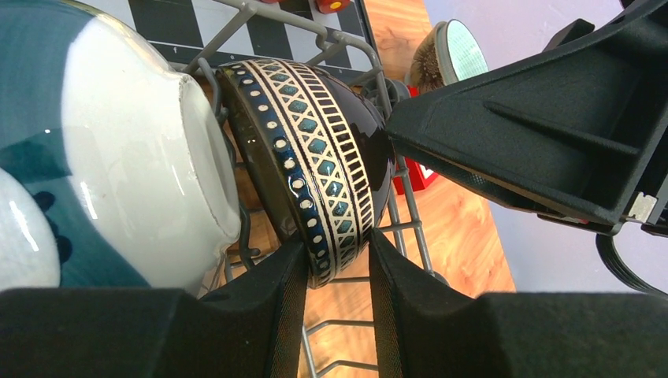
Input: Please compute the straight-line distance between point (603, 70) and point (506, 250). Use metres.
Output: 0.538 metres.
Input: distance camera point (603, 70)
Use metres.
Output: 0.120 metres.
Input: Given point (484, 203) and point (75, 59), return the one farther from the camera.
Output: Point (484, 203).
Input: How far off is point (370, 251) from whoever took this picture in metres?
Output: 0.123 metres.
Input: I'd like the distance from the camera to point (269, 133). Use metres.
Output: 0.111 metres.
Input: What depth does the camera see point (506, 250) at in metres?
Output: 0.598 metres.
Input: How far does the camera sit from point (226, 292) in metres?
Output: 0.078 metres.
